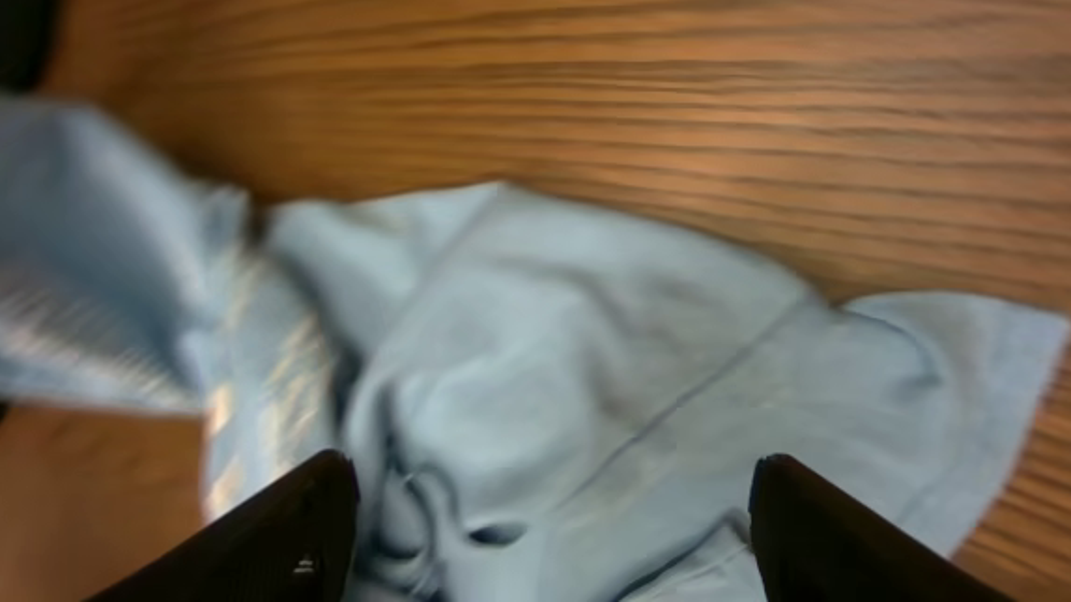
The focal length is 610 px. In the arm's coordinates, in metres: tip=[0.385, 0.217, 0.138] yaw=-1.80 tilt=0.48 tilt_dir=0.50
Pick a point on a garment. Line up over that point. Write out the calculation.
Garment: at (554, 358)
Where the gripper would land: (677, 326)
Gap right in the picture ≈ -0.050 m
Gap up in the picture ≈ -0.016 m
Picture right, in the arm's axes = (cos(yaw), sin(yaw)) = (cos(-1.80), sin(-1.80)) = (-0.227, -0.974)
Picture up, in the arm's axes = (-sin(yaw), cos(yaw)) = (0.974, -0.227)
Move = gap right × picture right + gap up × picture up = -0.050 × (-0.227, -0.974) + (-0.016) × (0.974, -0.227) = (-0.004, 0.052) m
Target = tip + move = (0.385, 0.217) + (-0.004, 0.052) = (0.381, 0.269) m
Length of the move = √((-0.004)² + 0.052²) = 0.052 m
Already lined up (within 0.02 m)? 0.052 ≥ 0.02, so no
